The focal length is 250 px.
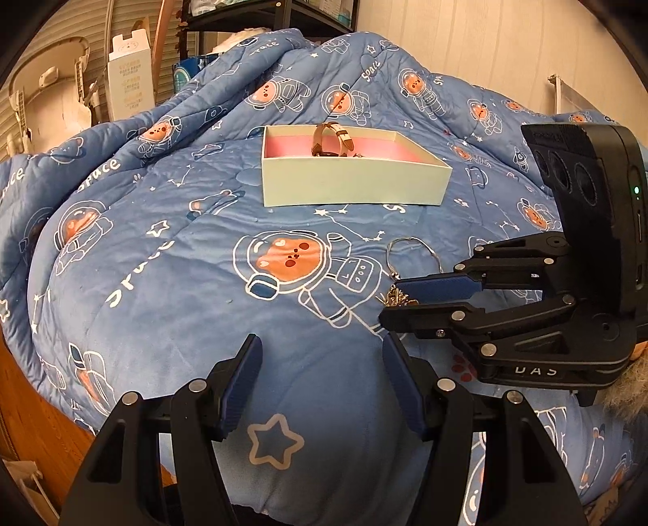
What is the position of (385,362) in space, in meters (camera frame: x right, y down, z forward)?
(0.031, 0.046, 0.118)

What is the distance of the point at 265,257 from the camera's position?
0.561ft

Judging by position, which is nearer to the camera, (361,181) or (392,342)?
(392,342)

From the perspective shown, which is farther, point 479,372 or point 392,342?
point 392,342

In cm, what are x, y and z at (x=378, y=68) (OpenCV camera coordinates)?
(11.8, -43.7, 38.9)

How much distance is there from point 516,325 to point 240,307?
0.146m

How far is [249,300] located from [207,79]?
52.2cm

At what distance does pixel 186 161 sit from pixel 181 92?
0.780ft

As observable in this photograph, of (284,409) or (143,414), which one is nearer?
(143,414)

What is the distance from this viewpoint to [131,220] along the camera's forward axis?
0.184m

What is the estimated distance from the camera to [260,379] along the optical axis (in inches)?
4.33

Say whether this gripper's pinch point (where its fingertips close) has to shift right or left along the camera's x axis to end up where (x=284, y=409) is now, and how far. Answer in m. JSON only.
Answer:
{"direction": "left", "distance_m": 0.018}

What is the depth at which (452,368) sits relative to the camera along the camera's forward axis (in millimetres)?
119

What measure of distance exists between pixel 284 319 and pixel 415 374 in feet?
0.261

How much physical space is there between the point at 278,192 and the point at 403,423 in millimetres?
203

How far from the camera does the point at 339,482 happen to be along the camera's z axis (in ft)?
0.260

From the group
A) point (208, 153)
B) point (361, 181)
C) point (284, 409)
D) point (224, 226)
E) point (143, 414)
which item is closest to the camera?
point (143, 414)

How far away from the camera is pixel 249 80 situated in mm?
348

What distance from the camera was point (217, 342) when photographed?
0.120m

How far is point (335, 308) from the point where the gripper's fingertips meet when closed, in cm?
2.3

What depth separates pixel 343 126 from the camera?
12.23 inches

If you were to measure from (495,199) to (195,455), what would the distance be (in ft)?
1.433

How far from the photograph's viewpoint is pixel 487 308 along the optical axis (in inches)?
6.36

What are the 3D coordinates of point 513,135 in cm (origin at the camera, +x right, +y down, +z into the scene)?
(47.8, -34.5, 41.5)

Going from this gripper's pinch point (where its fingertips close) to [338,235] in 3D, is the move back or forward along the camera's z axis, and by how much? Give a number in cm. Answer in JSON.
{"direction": "forward", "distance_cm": 6.8}

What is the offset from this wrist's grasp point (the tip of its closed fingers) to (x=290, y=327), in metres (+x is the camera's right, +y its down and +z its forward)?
(-0.018, -0.005, 0.003)

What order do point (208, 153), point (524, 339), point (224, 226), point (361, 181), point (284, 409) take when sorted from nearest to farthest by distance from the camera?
1. point (524, 339)
2. point (284, 409)
3. point (224, 226)
4. point (361, 181)
5. point (208, 153)
